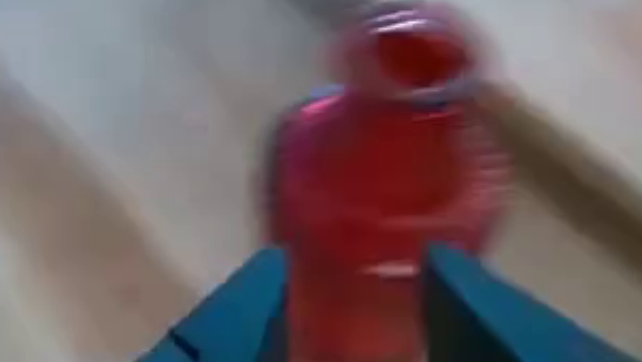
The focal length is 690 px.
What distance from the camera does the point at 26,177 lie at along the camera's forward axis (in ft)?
0.849

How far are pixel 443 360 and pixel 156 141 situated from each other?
203 mm

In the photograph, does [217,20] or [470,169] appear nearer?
[470,169]

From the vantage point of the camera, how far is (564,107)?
0.234m

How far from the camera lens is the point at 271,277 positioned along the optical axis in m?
0.091

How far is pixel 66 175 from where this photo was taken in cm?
26.1

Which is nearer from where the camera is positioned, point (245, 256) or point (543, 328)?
point (543, 328)

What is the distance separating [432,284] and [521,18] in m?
0.189

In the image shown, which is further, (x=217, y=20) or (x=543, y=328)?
(x=217, y=20)

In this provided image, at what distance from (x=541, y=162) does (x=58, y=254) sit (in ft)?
0.612

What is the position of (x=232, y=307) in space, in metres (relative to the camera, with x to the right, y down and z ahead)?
(-0.010, 0.015, 0.081)

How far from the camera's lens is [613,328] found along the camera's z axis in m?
0.240

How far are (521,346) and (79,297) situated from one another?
193 millimetres

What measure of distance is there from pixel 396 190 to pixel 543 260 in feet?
0.455

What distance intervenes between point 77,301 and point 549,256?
0.167 metres

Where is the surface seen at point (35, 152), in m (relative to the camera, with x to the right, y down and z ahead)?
(-0.112, -0.011, 0.265)

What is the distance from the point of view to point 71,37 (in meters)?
0.300

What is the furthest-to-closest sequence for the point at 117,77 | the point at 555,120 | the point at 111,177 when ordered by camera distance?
the point at 117,77 > the point at 111,177 > the point at 555,120

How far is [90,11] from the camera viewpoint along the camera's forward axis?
0.309m

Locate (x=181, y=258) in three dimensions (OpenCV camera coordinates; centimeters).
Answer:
(-5.0, 2.7, 24.4)

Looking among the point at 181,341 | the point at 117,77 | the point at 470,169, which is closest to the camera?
the point at 181,341

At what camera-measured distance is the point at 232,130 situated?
0.277 meters

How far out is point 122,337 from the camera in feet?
0.746
